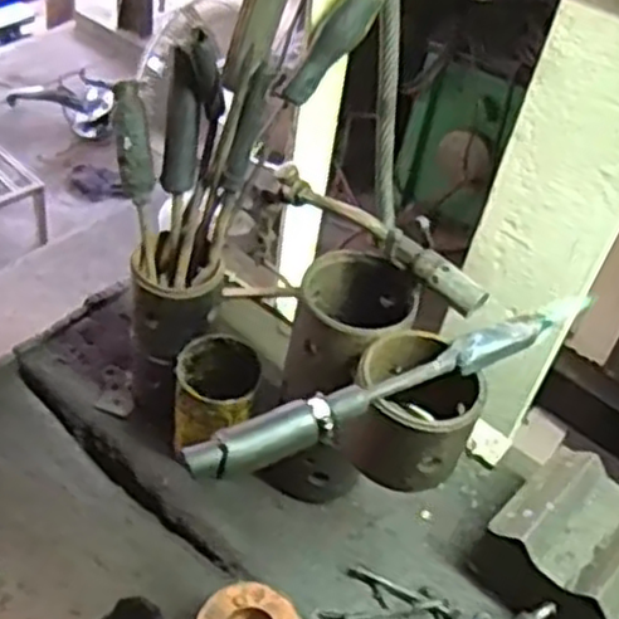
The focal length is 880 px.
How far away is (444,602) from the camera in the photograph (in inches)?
29.84

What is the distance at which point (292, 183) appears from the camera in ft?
2.477

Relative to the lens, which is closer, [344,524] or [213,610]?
[213,610]

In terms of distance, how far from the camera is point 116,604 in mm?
726

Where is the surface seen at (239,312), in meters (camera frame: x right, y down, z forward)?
(-0.076, 0.003, 0.950)

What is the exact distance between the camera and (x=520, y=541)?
71.3 centimetres

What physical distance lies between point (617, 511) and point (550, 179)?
1.020ft

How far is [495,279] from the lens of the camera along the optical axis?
0.962m

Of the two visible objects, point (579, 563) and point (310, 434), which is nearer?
point (310, 434)

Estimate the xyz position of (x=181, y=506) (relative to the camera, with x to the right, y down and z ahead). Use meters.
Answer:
(-0.119, 0.183, 0.812)

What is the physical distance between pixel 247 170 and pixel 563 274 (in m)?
0.360

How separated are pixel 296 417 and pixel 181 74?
29.8cm

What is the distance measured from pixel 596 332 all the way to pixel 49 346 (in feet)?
2.497

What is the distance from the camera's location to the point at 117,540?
764 mm

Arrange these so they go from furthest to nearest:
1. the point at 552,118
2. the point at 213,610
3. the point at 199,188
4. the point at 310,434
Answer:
the point at 552,118 → the point at 199,188 → the point at 213,610 → the point at 310,434

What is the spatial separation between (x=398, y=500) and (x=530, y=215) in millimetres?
310

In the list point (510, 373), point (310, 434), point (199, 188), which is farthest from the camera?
point (510, 373)

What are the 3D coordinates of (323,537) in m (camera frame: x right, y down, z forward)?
(0.012, 0.203, 0.787)

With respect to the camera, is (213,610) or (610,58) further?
(610,58)

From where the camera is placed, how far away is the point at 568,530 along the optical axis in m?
0.738

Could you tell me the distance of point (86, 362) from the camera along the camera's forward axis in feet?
2.956

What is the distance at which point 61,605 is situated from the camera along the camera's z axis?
72.2 centimetres

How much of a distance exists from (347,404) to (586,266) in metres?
0.393
